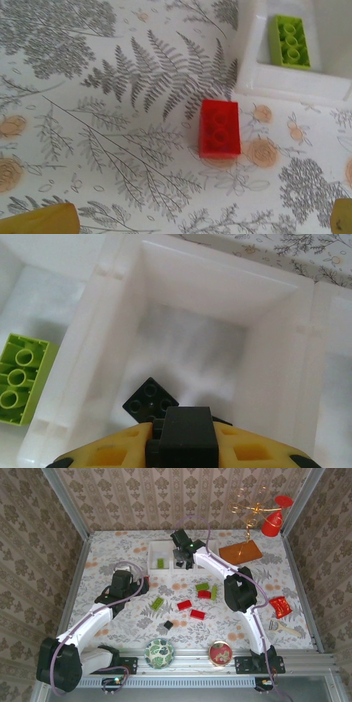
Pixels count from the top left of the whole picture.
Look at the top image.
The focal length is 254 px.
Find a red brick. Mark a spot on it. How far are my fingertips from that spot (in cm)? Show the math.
Where the fingertips would meet: at (204, 213), depth: about 9.4 cm
Red brick: at (220, 128), depth: about 21.5 cm
Ahead = object depth - fingertip depth = 21.5 - 9.4 = 12.1 cm
Right of the fingertips: about 1.6 cm
Down from the fingertips: about -2.8 cm
Distance = sqrt(ahead^2 + right^2 + down^2) = sqrt(12.1^2 + 1.6^2 + (-2.8)^2) = 12.5 cm
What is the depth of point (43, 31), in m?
0.243
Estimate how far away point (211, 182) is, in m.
0.219
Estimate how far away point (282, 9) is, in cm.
30.6
